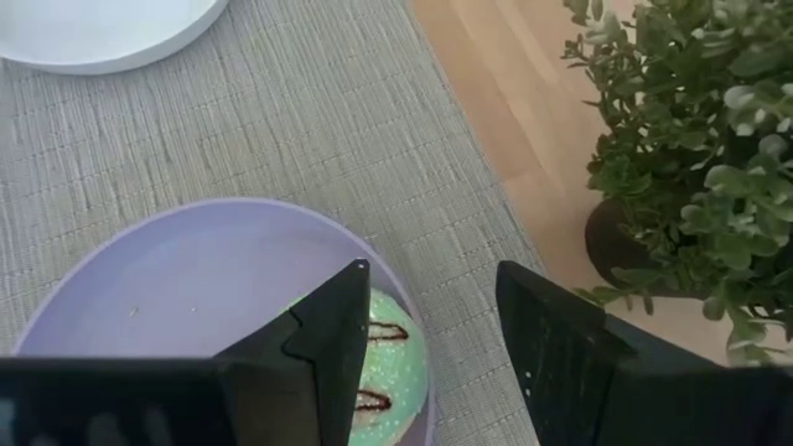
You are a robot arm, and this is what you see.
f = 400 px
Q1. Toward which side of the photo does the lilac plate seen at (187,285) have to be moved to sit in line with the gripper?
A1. right

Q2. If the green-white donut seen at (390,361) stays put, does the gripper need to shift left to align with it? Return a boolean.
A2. True

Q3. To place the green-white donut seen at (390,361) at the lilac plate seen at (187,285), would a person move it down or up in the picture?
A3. up

